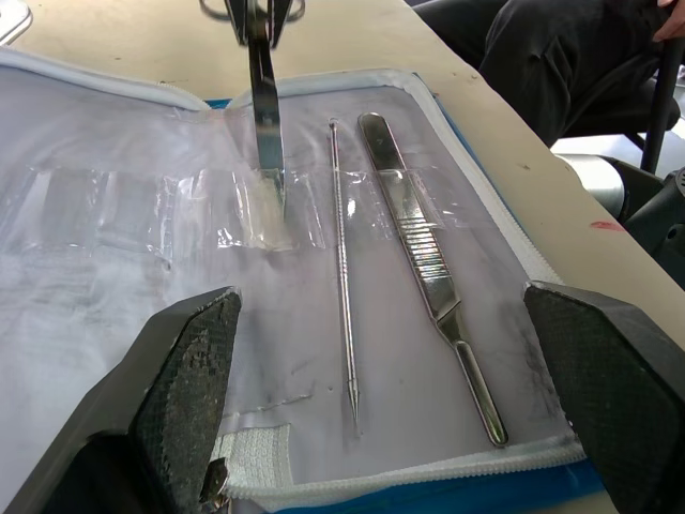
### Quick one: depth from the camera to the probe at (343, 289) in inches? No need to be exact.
~4 inches.

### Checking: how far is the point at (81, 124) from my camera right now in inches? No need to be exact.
~6 inches.

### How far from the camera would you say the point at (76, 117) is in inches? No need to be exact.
~6 inches.

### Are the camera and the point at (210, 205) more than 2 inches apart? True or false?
True.

